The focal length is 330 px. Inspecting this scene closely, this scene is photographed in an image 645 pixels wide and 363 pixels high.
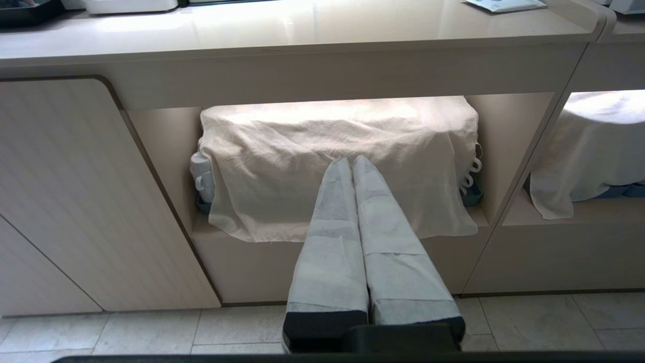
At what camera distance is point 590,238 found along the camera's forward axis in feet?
3.086

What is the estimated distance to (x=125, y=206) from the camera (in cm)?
78.7

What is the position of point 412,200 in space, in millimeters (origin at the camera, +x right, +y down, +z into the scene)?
(238, 38, 880)

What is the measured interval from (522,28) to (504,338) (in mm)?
968

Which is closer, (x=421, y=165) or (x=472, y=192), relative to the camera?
(x=421, y=165)

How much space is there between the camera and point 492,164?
864mm

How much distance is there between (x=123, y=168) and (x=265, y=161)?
0.323 metres

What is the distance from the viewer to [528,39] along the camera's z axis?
542mm

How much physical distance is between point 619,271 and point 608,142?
52.9 cm

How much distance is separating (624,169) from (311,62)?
2.925 feet

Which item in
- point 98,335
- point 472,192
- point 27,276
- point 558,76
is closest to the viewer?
point 558,76

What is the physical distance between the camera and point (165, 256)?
0.930 meters

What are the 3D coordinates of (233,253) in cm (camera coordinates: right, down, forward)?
(-26.2, 19.5, 94.8)

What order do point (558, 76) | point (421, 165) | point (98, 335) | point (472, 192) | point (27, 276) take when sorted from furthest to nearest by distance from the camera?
point (98, 335) > point (27, 276) > point (472, 192) > point (421, 165) > point (558, 76)

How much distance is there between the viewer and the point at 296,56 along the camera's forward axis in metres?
0.552

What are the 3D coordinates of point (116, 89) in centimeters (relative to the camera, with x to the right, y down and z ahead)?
(-37.6, -17.5, 59.0)

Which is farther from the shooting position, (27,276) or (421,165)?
(27,276)

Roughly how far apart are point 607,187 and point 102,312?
5.499 ft

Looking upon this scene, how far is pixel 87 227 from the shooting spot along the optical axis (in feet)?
2.766

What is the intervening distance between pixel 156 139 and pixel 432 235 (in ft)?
2.381

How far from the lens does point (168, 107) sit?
61.6 cm

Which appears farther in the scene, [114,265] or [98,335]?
[98,335]

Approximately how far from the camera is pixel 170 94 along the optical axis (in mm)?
597
